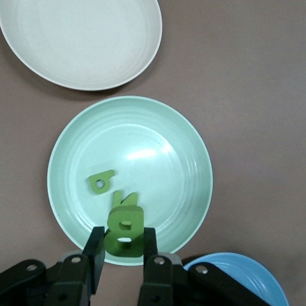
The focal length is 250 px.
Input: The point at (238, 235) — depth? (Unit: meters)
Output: Somewhere near 0.346 meters.
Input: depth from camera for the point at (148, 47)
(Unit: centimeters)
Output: 32.9 centimeters or so.
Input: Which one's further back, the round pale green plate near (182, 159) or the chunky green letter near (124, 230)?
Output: The round pale green plate is further away.
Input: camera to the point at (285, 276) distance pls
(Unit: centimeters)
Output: I'd estimate 35.8 centimeters.
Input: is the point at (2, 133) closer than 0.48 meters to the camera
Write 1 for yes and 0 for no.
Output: 1
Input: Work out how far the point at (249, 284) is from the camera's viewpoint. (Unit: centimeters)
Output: 33.3 centimeters or so.
